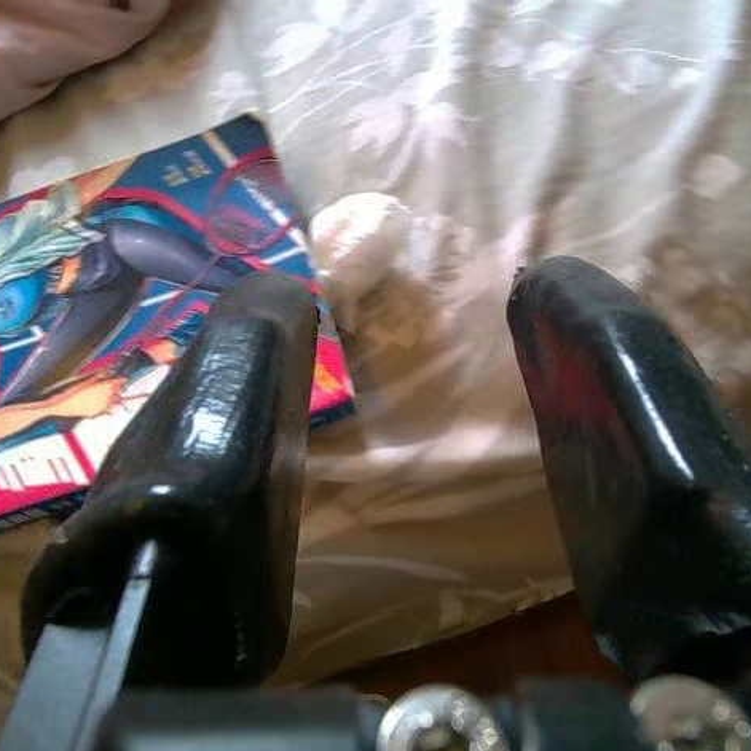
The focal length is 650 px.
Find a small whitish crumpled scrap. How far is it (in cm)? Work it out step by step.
Location: (357, 225)
Edge pixels: (323, 288), (383, 194)
Size in pixels = sqrt((383 - 323)**2 + (288 - 194)**2) = 112 px
Physical size ~ 4.7 cm
Distance from the camera = focal length * physical size / size in pixels = 650 * 4.7 / 112 = 27.3 cm
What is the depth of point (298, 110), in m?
0.32
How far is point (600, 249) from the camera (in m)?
0.27
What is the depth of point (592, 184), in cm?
28.2
